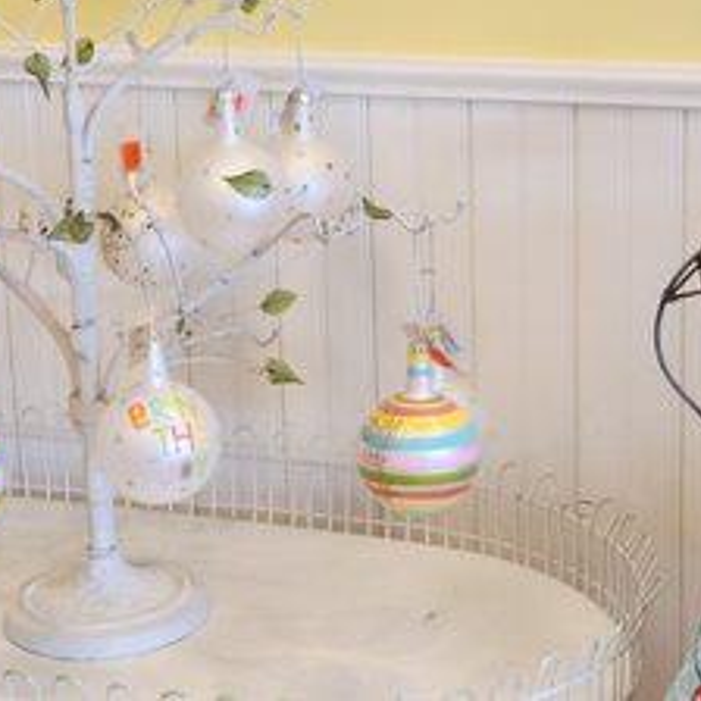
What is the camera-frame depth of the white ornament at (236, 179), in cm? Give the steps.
Edge pixels: (220, 85), (241, 250)
True size across the view ≈ 11.5 cm
Size in the image = √((241 − 220)² + (250 − 85)²) = 166 px
Focal length ≈ 2020 px
Distance = focal length × true size / size in the image = 2020 × 11.5 / 166 = 139.9 cm
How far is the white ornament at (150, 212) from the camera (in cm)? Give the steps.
Edge pixels: (118, 145), (186, 277)
True size across the view ≈ 10.8 cm
Size in the image = √((186 − 118)² + (277 − 145)²) = 148 px
Distance = focal length × true size / size in the image = 2020 × 10.8 / 148 = 147.4 cm
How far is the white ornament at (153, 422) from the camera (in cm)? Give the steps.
Edge pixels: (156, 337), (156, 506)
True size across the view ≈ 11.2 cm
Size in the image = 506 − 337 = 169 px
Distance = focal length × true size / size in the image = 2020 × 11.2 / 169 = 133.9 cm
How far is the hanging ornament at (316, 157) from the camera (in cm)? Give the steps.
Edge pixels: (289, 90), (326, 210)
True size across the view ≈ 9.1 cm
Size in the image = √((326 − 289)² + (210 − 90)²) = 126 px
Distance = focal length × true size / size in the image = 2020 × 9.1 / 126 = 145.9 cm
